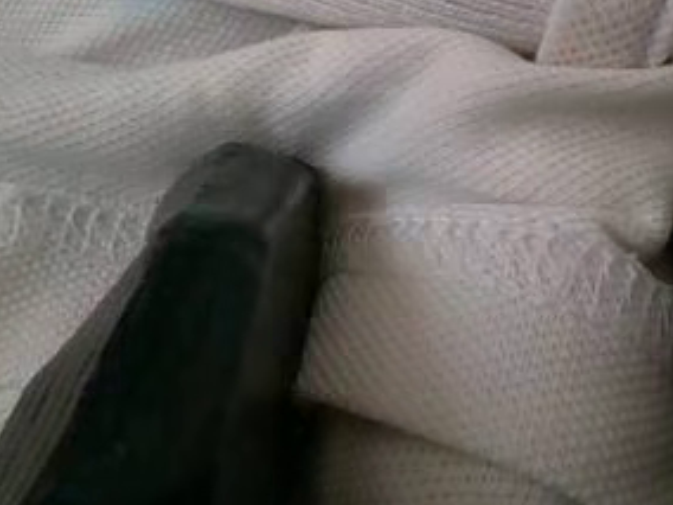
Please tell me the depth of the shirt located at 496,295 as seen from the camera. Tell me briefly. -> I'd estimate 0.079 m.
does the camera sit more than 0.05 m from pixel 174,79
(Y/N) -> Y
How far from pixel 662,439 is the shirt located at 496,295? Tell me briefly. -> 0.018 m or so.
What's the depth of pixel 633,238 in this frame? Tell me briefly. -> Depth: 0.081 m.
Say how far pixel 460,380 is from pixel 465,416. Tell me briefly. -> The distance is about 0.003 m.
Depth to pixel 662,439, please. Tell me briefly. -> The depth is 0.079 m.
